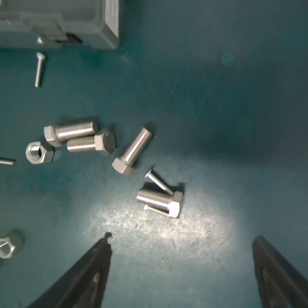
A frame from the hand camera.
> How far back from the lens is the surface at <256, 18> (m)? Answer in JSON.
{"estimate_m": 0.165}
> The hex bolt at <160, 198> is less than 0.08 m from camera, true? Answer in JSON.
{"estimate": false}
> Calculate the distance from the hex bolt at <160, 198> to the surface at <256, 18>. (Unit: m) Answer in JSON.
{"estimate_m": 0.207}
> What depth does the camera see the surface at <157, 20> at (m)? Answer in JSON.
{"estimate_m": 0.192}
